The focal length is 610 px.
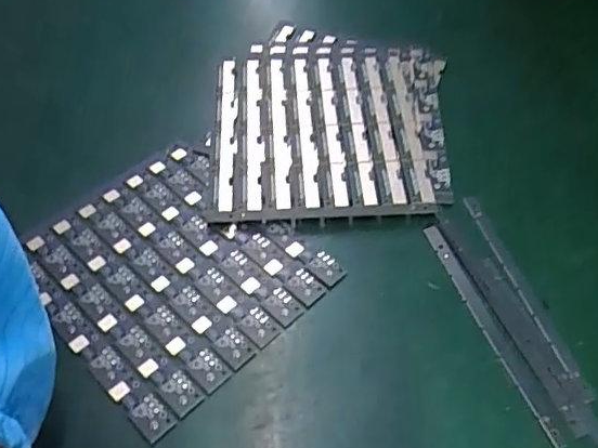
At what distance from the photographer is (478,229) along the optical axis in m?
0.26

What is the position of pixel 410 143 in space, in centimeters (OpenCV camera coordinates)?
(5.0, -3.7, 27.8)

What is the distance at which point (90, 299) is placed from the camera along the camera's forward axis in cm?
23.5

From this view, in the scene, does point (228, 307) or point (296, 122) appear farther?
point (296, 122)

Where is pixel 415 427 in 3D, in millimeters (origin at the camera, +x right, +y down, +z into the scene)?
(39, 69, 209)

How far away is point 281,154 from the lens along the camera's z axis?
0.28 metres

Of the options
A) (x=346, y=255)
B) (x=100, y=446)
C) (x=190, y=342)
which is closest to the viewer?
(x=100, y=446)

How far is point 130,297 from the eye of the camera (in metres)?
0.24

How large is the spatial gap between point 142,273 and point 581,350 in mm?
169

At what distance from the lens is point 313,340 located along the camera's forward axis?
228mm

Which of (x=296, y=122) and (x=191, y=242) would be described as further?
(x=296, y=122)

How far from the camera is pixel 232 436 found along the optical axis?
20.5 centimetres

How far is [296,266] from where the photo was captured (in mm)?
245

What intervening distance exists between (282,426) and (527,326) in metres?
0.10

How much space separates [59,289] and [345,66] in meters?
0.17

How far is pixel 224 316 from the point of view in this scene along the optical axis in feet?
0.76

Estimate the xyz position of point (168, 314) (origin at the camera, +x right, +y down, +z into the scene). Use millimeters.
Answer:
(-49, 34, 231)

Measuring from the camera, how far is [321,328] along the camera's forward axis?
23.1cm

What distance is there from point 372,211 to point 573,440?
111 millimetres

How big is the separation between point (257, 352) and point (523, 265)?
4.44 inches

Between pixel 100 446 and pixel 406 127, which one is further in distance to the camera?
pixel 406 127

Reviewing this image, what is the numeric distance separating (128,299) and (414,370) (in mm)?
110

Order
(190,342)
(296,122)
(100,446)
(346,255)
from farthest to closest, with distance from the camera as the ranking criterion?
1. (296,122)
2. (346,255)
3. (190,342)
4. (100,446)
